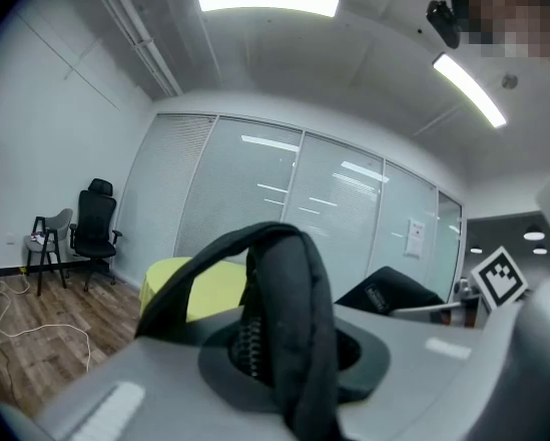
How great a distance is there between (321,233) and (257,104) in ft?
6.14

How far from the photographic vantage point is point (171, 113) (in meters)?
1.74

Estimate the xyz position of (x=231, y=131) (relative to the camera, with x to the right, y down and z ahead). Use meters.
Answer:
(-0.548, -1.114, 1.723)

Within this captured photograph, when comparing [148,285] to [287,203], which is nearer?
[148,285]

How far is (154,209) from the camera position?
1.61 meters

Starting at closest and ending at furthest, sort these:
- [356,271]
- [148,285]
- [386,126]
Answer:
[148,285]
[356,271]
[386,126]

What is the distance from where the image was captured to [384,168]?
1.72 meters

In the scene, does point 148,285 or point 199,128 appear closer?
point 148,285

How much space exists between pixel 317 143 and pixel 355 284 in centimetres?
177.0

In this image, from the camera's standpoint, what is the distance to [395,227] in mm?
1645

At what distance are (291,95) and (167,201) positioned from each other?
215.9cm

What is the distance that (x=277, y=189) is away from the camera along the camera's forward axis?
5.418 ft

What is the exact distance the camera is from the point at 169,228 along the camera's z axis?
1.59m

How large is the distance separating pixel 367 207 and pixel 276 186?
44.63 inches

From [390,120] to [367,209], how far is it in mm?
1650

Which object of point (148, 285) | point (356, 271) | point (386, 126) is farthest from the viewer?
point (386, 126)

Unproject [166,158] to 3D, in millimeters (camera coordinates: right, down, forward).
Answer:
(-1412, -805, 1678)

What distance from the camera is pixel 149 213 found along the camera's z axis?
5.259ft

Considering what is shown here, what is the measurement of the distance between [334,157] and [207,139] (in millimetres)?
1585

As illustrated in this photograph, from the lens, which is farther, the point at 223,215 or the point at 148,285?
the point at 223,215

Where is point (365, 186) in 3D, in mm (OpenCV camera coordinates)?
(1120, -427, 1686)

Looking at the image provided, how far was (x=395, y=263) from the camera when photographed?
63.01 inches

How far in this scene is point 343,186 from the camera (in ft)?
5.50
